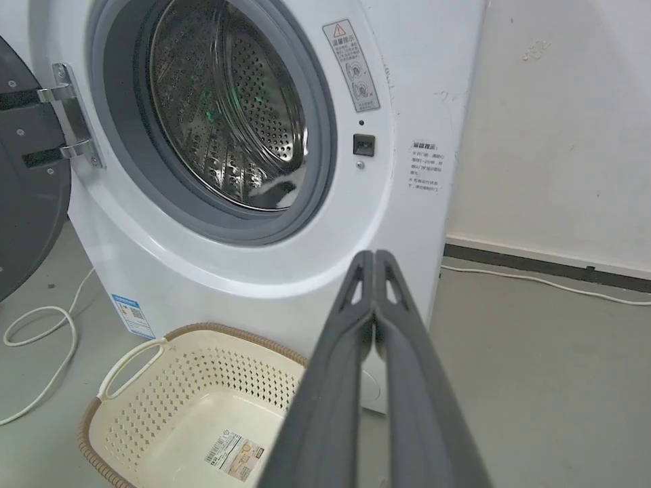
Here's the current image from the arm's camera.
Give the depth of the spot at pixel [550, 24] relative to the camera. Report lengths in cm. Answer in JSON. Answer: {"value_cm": 60.4}
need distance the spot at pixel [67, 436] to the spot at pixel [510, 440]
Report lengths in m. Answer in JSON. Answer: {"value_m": 0.763}
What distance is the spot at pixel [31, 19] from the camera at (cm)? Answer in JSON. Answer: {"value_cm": 41.3}
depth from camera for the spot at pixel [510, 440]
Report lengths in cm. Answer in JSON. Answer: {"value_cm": 52.4}
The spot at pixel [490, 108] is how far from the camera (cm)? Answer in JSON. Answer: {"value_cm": 72.1}
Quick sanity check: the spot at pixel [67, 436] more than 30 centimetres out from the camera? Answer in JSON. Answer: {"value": true}
